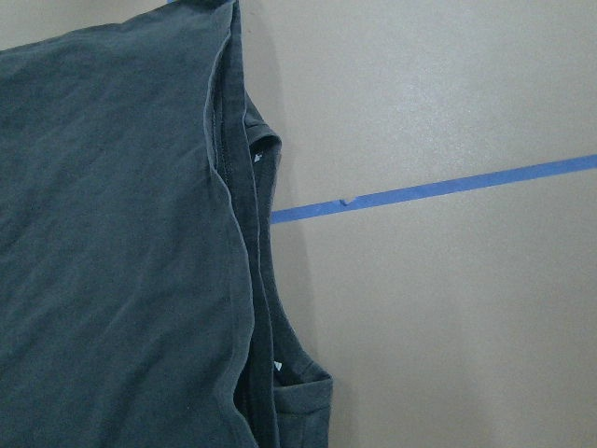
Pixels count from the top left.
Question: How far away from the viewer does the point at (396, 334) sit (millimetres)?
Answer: 271 mm from the camera.

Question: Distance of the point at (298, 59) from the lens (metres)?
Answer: 0.369 m or so.

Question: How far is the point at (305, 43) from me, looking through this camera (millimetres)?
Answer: Estimated at 375 mm.

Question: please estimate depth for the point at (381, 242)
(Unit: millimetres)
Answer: It's about 295 mm away.

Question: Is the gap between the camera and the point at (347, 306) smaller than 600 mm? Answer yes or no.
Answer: Yes

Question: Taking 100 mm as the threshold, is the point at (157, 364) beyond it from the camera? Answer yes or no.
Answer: Yes

